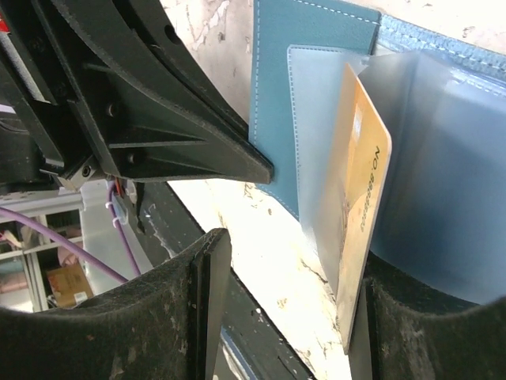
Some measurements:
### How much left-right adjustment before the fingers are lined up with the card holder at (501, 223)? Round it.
Right by 7 cm

